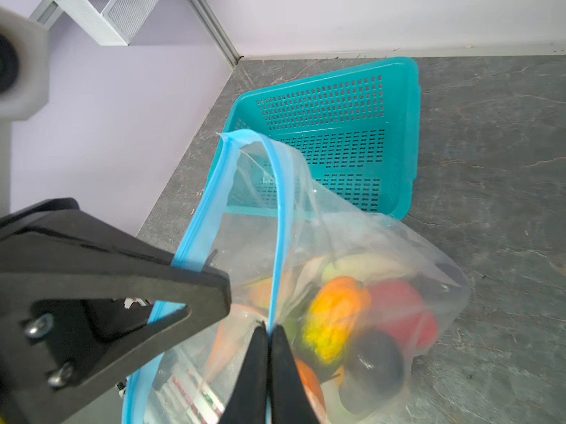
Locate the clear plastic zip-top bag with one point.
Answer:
(347, 235)

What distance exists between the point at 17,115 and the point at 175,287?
0.081 meters

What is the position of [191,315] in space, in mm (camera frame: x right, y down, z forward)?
(-37, 39, 94)

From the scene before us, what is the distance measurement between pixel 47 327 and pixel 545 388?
1.436 ft

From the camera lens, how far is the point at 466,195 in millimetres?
371

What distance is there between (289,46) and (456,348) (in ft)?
2.351

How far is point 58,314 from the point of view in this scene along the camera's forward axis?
0.268 feet

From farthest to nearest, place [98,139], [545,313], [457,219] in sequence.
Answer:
[98,139], [457,219], [545,313]

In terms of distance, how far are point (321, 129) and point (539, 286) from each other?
1.305 ft

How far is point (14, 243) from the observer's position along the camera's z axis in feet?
0.250

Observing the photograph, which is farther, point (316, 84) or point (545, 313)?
point (316, 84)

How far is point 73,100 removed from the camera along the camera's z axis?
512 mm

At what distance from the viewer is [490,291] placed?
1.067 feet

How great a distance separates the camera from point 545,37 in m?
0.405

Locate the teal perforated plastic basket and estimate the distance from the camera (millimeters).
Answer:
(328, 106), 472 millimeters

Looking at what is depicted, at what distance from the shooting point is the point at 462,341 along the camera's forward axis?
319 millimetres

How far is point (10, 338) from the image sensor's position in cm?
7.2

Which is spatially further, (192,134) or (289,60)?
(192,134)

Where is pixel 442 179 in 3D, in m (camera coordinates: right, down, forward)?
(0.249, -0.049, 0.392)
